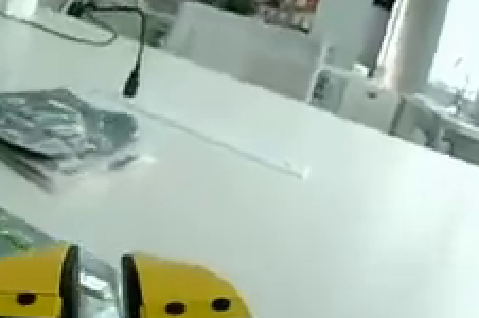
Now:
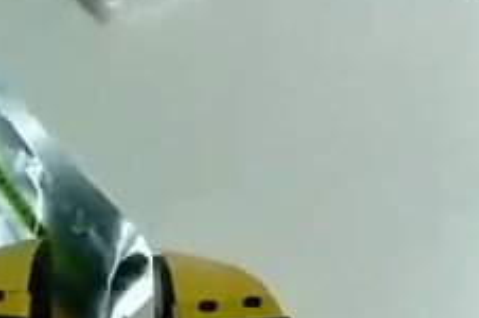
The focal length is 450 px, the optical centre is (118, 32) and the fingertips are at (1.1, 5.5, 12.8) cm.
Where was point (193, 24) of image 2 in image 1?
[106, 197]
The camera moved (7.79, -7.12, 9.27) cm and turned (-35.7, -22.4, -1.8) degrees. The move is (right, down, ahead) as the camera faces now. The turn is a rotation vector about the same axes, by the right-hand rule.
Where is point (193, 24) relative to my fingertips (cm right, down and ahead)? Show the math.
Same point in image 1: (106, 197)
Lens distortion: too large to triangulate
Depth: about 19.5 cm
Right of the camera = (x - centre x) * depth / focal length = (193 - 118) * 19.5 / 450 = 3.2 cm
Down from the camera = (y - centre y) * depth / focal length = (24 - 32) * 19.5 / 450 = -0.3 cm
From the fingertips = (right, down, depth) - fingertips = (3.2, -0.3, 19.5) - (1.1, 5.5, 12.8) = (2.1, -5.8, 6.7) cm
Between the fingers? no
